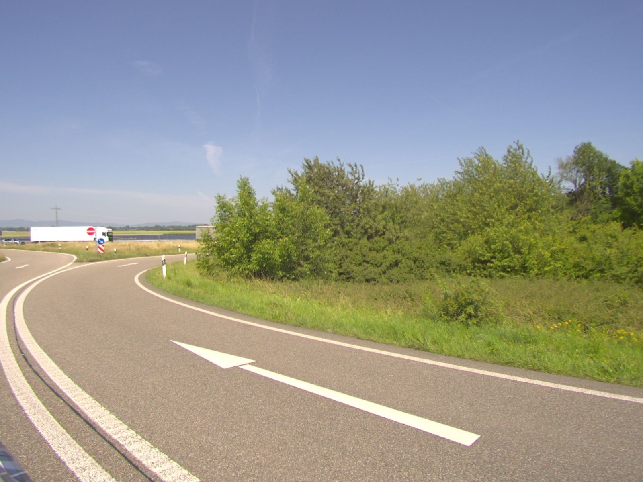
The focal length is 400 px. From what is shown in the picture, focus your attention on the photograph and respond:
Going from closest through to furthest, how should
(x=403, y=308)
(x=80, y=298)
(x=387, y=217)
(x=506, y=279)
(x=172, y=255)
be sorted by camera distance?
1. (x=403, y=308)
2. (x=80, y=298)
3. (x=506, y=279)
4. (x=387, y=217)
5. (x=172, y=255)

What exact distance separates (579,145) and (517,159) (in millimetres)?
43944

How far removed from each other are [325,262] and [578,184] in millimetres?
58232

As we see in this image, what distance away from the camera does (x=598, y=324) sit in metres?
7.98

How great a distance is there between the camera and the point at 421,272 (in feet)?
73.3

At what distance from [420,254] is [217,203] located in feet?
39.7

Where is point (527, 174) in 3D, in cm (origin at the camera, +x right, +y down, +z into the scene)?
(1362, -429, 2717)

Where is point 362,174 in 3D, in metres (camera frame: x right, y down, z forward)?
(2.75, -4.38, 27.22)

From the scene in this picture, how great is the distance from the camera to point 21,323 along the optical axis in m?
7.68

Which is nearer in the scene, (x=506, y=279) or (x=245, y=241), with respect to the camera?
(x=245, y=241)

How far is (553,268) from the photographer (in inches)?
810

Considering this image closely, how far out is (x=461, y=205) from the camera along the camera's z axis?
28338mm

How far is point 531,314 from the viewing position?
909cm

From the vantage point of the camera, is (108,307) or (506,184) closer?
(108,307)

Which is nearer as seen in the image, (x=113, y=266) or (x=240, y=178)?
(x=240, y=178)

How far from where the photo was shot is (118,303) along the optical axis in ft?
35.1

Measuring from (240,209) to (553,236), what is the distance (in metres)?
17.3

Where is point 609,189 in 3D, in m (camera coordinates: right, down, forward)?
(43.26, -7.58, 62.39)

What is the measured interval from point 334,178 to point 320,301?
18.9m

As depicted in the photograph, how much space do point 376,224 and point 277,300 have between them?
15875 millimetres

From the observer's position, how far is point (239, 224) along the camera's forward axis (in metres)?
17.2

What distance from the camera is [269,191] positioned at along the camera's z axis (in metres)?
27.8

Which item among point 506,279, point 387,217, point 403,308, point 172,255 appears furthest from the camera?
point 172,255
